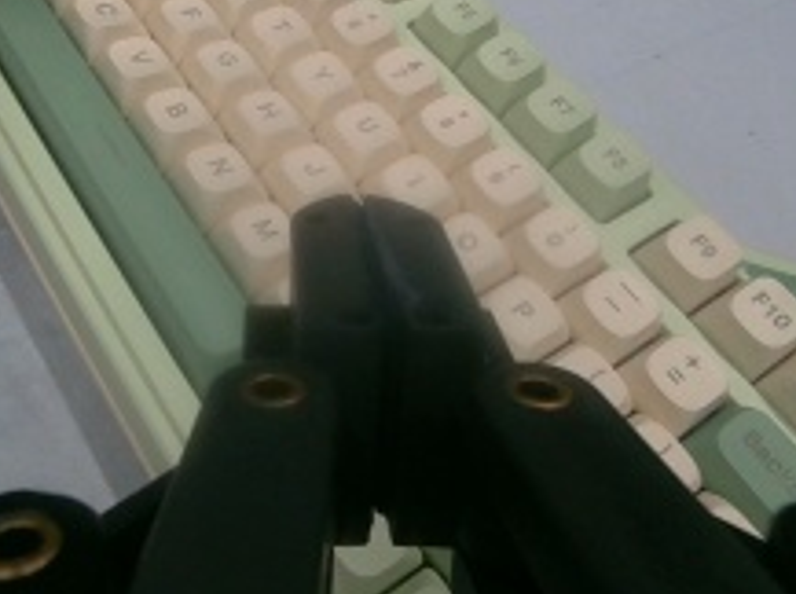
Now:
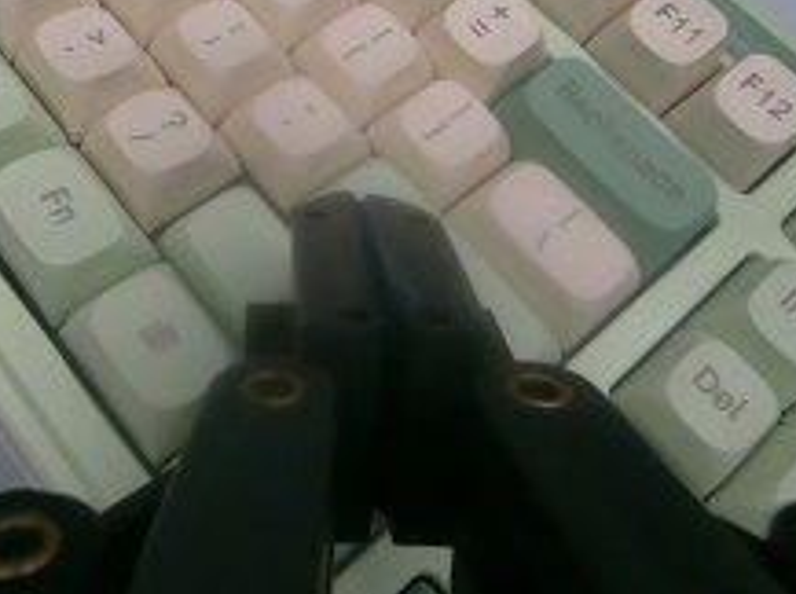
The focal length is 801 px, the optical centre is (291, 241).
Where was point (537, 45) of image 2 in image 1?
[723, 393]
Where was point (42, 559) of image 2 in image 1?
on the gripper
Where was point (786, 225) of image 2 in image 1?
out of view
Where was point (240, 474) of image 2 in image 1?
on the gripper
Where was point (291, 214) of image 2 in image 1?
hidden
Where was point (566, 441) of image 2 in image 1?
on the gripper
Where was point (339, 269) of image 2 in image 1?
on the gripper
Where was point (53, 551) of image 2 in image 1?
on the gripper
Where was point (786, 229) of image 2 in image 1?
out of view
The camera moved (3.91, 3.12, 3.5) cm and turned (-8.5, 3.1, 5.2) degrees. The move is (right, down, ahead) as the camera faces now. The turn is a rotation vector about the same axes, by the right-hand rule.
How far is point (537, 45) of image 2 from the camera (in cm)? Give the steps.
In image 1: (723, 393)
Lens distortion: small
Corrected for the turn = (723, 393) rotated by (8.5, -3.1, -5.2) degrees = (670, 234)
Disparity in y = 234 - 45 = 189 px
Pixels from centre = 234 - 241 = -7 px
Depth = (focal length · move down - pixels from centre · move ahead) / disparity = (801 · 3.12 - (-7) · 3.5) / 189 = (2499.12 - (-24.5)) / 189 = 2523.62 / 189 = 13.4 cm
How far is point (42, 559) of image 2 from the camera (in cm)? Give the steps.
In image 1: it moves with the camera, so can't triangulate
Estimated depth ≈ 5.7 cm
